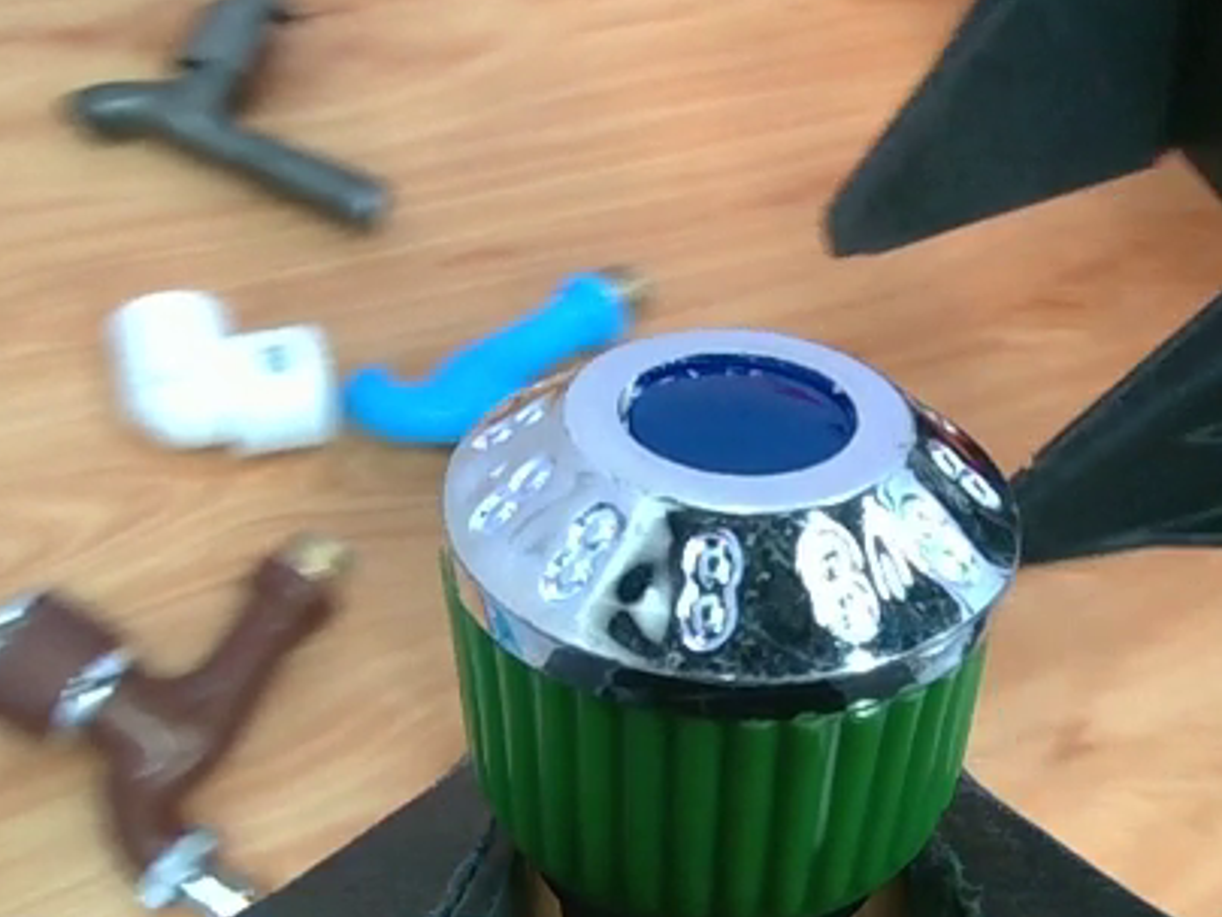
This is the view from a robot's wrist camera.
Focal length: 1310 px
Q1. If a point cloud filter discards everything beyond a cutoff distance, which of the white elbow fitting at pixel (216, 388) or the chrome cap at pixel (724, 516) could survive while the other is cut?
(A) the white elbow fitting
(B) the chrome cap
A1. (B)

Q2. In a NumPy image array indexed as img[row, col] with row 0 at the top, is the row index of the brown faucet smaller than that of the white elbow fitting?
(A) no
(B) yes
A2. (A)

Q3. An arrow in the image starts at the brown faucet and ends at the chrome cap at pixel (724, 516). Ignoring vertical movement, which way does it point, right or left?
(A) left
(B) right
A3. (B)

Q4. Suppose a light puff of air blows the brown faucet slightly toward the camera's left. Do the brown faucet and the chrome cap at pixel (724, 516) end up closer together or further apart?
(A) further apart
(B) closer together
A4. (A)

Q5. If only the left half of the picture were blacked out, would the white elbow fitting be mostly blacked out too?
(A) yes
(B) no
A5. (A)

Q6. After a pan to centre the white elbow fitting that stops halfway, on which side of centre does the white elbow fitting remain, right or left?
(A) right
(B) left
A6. (B)

